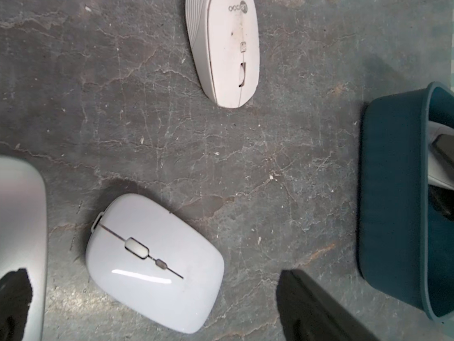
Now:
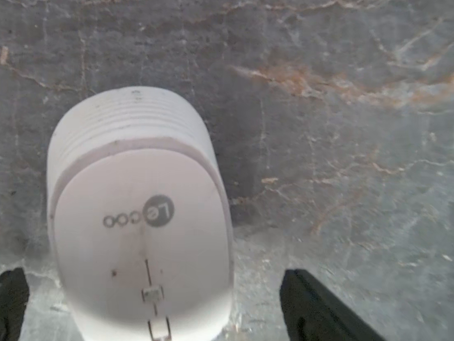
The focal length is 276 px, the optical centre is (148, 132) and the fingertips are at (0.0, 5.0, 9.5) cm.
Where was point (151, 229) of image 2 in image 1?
[243, 14]
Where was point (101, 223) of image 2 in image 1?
[228, 8]
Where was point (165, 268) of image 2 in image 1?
[247, 33]
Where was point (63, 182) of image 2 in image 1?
out of view
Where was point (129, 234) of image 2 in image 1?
[236, 15]
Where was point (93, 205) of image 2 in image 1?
[225, 0]
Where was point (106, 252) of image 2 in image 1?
[229, 22]
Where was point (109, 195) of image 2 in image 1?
out of view
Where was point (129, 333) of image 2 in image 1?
[232, 72]
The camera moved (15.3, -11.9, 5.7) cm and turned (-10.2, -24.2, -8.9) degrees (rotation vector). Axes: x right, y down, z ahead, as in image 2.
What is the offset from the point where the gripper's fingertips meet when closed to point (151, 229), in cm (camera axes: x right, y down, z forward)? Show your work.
In image 1: (243, 14)
Lens distortion: small
Without the rotation = (243, 14) rotated by (10.2, 24.2, 8.9) degrees = (466, -69)
Parallax in x = 466 - 151 = 315 px
Pixels from centre = 466 - 148 = 318 px
Depth = (focal length * move right - pixels from centre * move ahead) / parallax = (276 * 15.3 - 318 * 5.7) / 315 = (4222.8 - 1812.6) / 315 = 2410.2 / 315 = 7.7 cm
Right of the camera: about 0.1 cm
Down from the camera: about 2.5 cm
Offset = (right, down, depth) - fingertips = (0.1, 2.5, 7.7) - (0.0, 5.0, 9.5) = (0.1, -2.5, -1.8) cm
Between the fingers? no
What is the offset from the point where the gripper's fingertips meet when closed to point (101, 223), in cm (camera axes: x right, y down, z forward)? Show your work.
In image 1: (228, 8)
Lens distortion: small
Without the rotation = (228, 8) rotated by (10.2, 24.2, 8.9) degrees = (440, -76)
Parallax in x = 440 - 101 = 339 px
Pixels from centre = 440 - 148 = 292 px
Depth = (focal length * move right - pixels from centre * move ahead) / parallax = (276 * 15.3 - 292 * 5.7) / 339 = (4222.8 - 1664.4) / 339 = 2558.4 / 339 = 7.5 cm
Right of the camera: about -1.3 cm
Down from the camera: about 2.3 cm
Offset = (right, down, depth) - fingertips = (-1.3, 2.3, 7.5) - (0.0, 5.0, 9.5) = (-1.3, -2.7, -2.0) cm
Between the fingers? no
